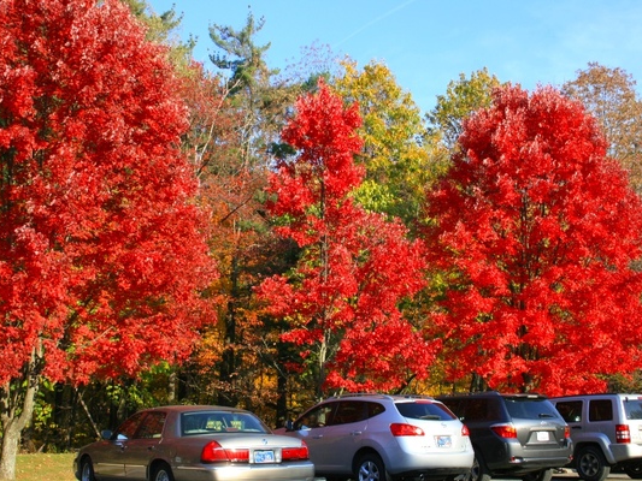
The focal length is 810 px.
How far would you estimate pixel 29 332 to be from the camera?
1497cm

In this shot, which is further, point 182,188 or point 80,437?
point 80,437

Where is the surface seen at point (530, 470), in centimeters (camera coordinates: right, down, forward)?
(370, 407, 1427)

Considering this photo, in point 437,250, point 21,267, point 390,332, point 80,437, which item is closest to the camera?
point 21,267

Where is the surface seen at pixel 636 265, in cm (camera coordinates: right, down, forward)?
(1326, 104, 3397)

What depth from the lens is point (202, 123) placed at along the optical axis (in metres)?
35.8

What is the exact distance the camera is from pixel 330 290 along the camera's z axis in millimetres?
19467

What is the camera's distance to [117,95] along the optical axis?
17.0 m

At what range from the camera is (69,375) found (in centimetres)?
1672

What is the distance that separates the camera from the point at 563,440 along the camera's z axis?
14.7 m

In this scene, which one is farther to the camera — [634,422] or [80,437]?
[80,437]

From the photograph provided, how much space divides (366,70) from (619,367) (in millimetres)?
20077

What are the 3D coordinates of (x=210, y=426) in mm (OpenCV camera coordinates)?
(-1586, 2664, 11633)

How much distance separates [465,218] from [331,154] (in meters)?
4.53

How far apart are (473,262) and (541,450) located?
7958 mm

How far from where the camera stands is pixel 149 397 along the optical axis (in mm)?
33852

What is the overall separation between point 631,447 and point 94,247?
11.8m

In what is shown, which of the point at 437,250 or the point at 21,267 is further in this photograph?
the point at 437,250

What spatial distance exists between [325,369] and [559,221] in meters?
7.86

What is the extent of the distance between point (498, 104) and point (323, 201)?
292 inches

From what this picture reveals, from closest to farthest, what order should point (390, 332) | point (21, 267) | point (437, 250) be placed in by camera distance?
point (21, 267), point (390, 332), point (437, 250)

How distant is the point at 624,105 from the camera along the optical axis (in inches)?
1404

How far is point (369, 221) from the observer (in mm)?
20583
